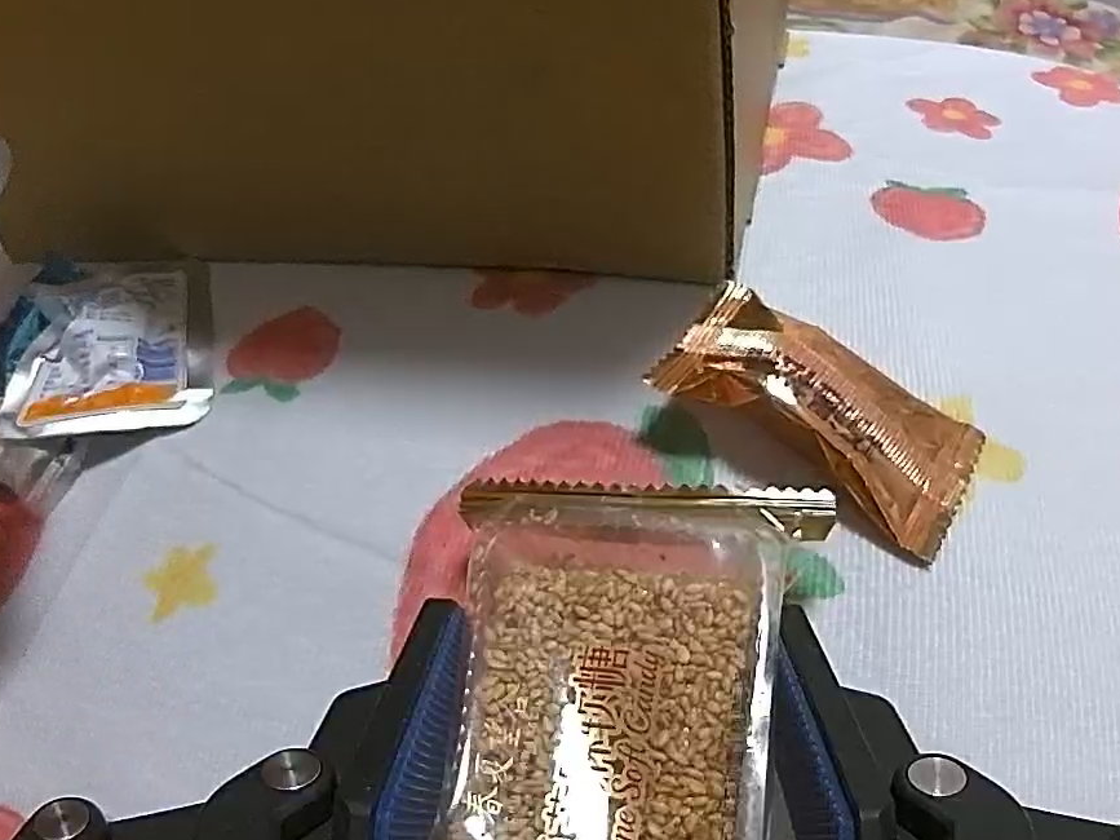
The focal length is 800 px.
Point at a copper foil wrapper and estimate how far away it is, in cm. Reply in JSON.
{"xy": [893, 450], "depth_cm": 14.7}
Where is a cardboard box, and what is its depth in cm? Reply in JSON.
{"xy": [485, 30], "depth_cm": 15.8}
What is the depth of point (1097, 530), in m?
0.137
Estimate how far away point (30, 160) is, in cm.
21.8
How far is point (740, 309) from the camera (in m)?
0.169
